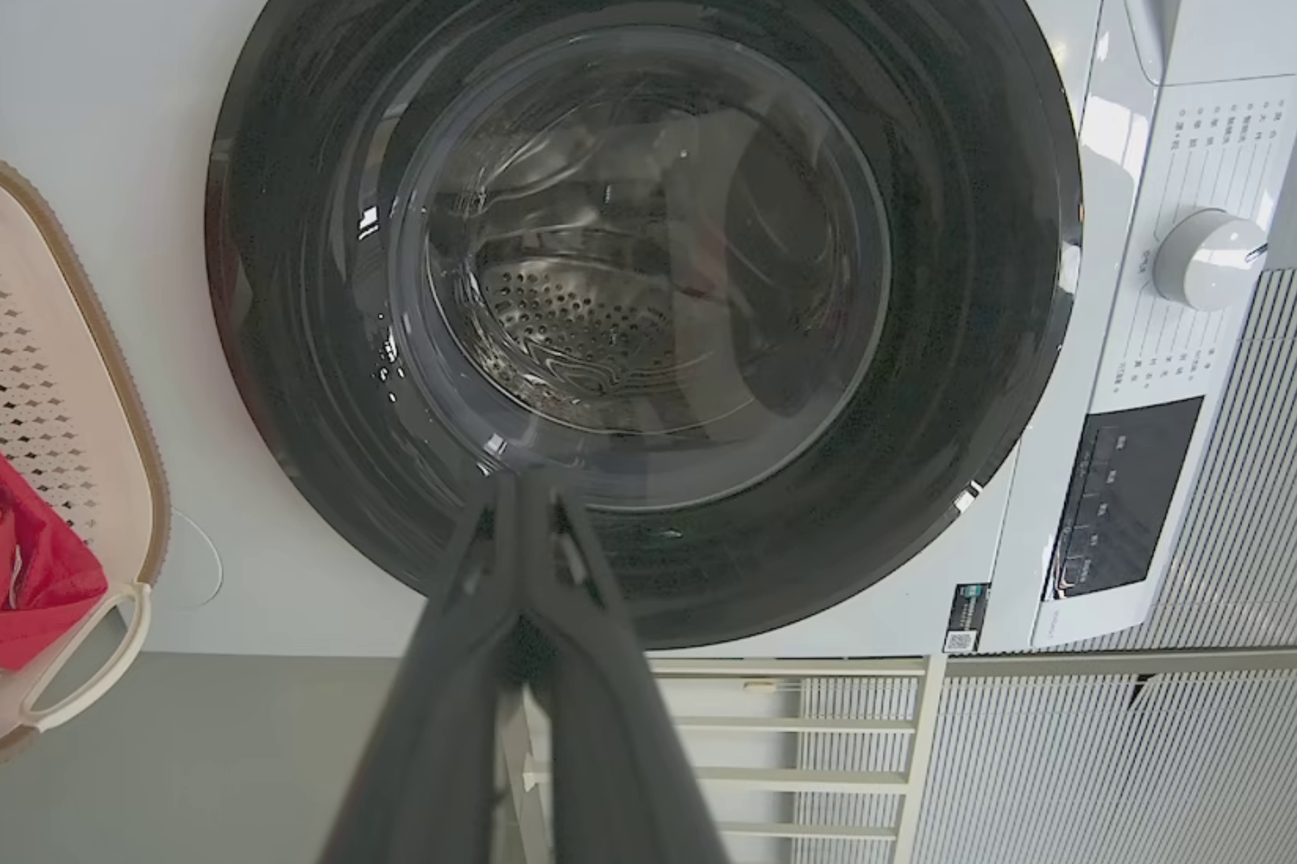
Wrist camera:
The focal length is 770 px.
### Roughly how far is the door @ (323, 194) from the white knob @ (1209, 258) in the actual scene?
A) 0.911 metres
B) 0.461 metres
B

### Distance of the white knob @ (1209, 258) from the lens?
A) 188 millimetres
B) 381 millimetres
B

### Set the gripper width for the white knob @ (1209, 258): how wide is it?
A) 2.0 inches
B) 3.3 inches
A

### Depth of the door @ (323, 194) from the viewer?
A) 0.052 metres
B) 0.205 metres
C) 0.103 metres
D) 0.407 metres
D

